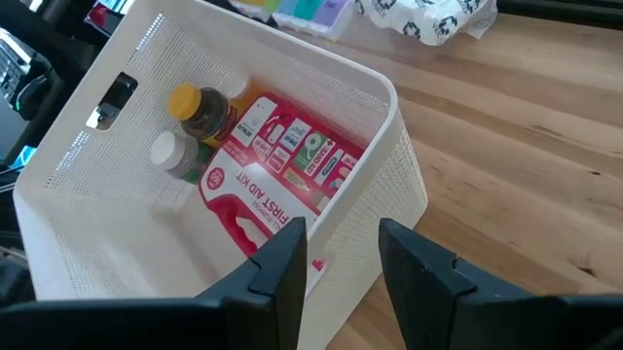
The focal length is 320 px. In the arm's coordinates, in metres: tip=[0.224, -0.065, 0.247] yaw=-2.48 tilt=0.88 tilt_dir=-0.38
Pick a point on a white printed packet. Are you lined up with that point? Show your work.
White printed packet: pixel (427, 17)
Where the gripper would land if it went straight down: (461, 274)
Gap right in the image ≈ 0.016 m (as if seen from straight overhead; perspective puts the point's pixel left of the landing spot)
Gap up in the image ≈ 0.254 m
Image right, in the arm's axes = (cos(yaw), sin(yaw)) = (cos(-2.48), sin(-2.48)) = (-0.789, -0.614)
Image up, in the arm's axes = (-sin(yaw), cos(yaw)) = (0.614, -0.789)
Move = gap right * image right + gap up * image up = 0.016 * (-0.789, -0.614) + 0.254 * (0.614, -0.789) = (0.143, -0.210) m
Target = tip + move = (0.224, -0.065) + (0.143, -0.210) = (0.367, -0.275) m
Length of the move = sqrt(0.143^2 + (-0.210)^2) = 0.254 m
Lined up (within 0.02 m)? 0.254 >= 0.02, so no
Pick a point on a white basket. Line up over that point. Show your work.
White basket: pixel (390, 194)
Where the gripper would land if it went straight down: (461, 274)
Gap right in the image ≈ -0.019 m
Gap up in the image ≈ 0.046 m
Image right, in the arm's axes = (cos(yaw), sin(yaw)) = (cos(-2.48), sin(-2.48)) = (-0.789, -0.614)
Image up, in the arm's axes = (-sin(yaw), cos(yaw)) = (0.614, -0.789)
Move = gap right * image right + gap up * image up = -0.019 * (-0.789, -0.614) + 0.046 * (0.614, -0.789) = (0.043, -0.025) m
Target = tip + move = (0.224, -0.065) + (0.043, -0.025) = (0.267, -0.090) m
Length of the move = sqrt(0.043^2 + (-0.025)^2) = 0.050 m
Lined up already (within 0.02 m)? 0.050 >= 0.02, so no
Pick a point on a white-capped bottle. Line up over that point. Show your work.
White-capped bottle: pixel (171, 154)
Where the gripper would land if it went straight down: (461, 274)
Gap right in the image ≈ -0.313 m
Gap up in the image ≈ 0.154 m
Image right, in the arm's axes = (cos(yaw), sin(yaw)) = (cos(-2.48), sin(-2.48)) = (-0.789, -0.614)
Image up, in the arm's axes = (-sin(yaw), cos(yaw)) = (0.614, -0.789)
Move = gap right * image right + gap up * image up = -0.313 * (-0.789, -0.614) + 0.154 * (0.614, -0.789) = (0.342, 0.071) m
Target = tip + move = (0.224, -0.065) + (0.342, 0.071) = (0.566, 0.006) m
Length of the move = sqrt(0.342^2 + 0.071^2) = 0.349 m
Lined up already (within 0.02 m)? 0.349 >= 0.02, so no
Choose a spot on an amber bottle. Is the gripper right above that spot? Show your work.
Amber bottle: pixel (199, 111)
Where the gripper would land if it went straight down: (461, 274)
Gap right in the image ≈ -0.270 m
Gap up in the image ≈ 0.205 m
Image right, in the arm's axes = (cos(yaw), sin(yaw)) = (cos(-2.48), sin(-2.48)) = (-0.789, -0.614)
Image up, in the arm's axes = (-sin(yaw), cos(yaw)) = (0.614, -0.789)
Move = gap right * image right + gap up * image up = -0.270 * (-0.789, -0.614) + 0.205 * (0.614, -0.789) = (0.339, 0.004) m
Target = tip + move = (0.224, -0.065) + (0.339, 0.004) = (0.563, -0.061) m
Length of the move = sqrt(0.339^2 + 0.004^2) = 0.339 m
Lined up (within 0.02 m)? 0.339 >= 0.02, so no
